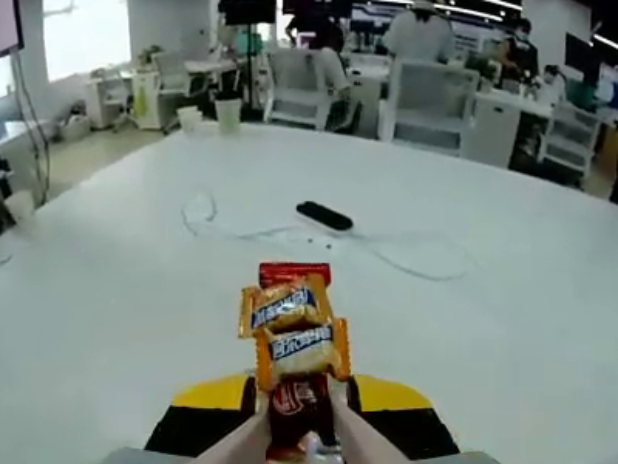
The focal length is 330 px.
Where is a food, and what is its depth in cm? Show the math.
Pixel: (294, 305)
Edges: (242, 313), (327, 297)
Span in the image = √((327 - 242)² + (313 - 297)²) = 86 px
True span ≈ 3.8 cm
Distance = focal length · true span / span in the image = 330 · 3.8 / 86 = 14.6 cm
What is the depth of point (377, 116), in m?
2.56
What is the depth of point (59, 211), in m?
0.63
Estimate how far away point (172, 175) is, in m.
0.77
